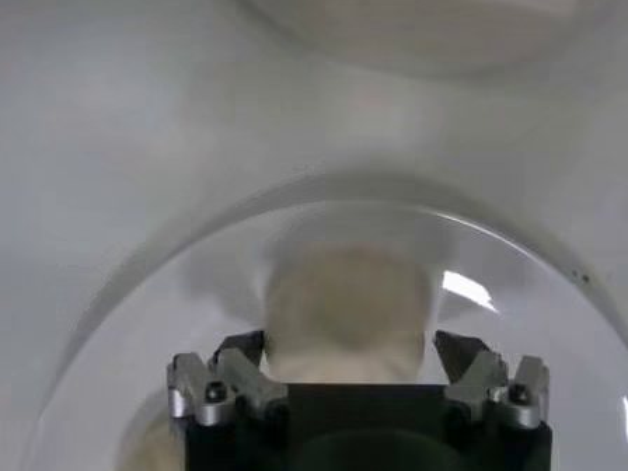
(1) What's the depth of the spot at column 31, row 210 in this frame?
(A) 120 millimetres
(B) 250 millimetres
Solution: B
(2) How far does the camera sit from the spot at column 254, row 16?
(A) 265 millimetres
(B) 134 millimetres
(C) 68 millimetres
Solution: A
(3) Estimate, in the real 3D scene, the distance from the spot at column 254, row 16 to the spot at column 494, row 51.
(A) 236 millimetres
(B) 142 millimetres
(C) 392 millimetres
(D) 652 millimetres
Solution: B
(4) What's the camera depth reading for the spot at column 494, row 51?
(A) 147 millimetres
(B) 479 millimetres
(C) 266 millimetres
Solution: C
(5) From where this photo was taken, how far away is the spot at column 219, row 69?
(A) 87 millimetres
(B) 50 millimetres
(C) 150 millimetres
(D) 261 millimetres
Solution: D
